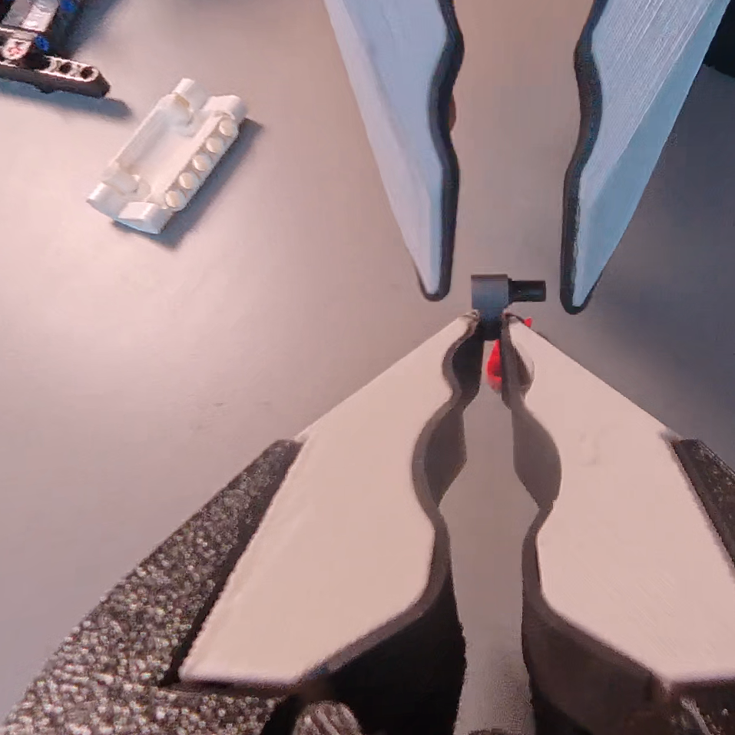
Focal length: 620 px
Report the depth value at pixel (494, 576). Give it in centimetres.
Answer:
It's about 15.7 centimetres away.
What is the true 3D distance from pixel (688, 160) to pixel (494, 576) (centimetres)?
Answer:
That's roughly 15.3 centimetres.
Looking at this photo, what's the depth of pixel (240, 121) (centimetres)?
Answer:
Pixel (240, 121) sits about 23.9 centimetres away.
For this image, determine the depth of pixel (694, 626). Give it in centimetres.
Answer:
Its depth is about 6.2 centimetres.
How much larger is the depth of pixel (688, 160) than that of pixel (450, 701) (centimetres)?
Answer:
Pixel (688, 160) is farther by 5.0 centimetres.
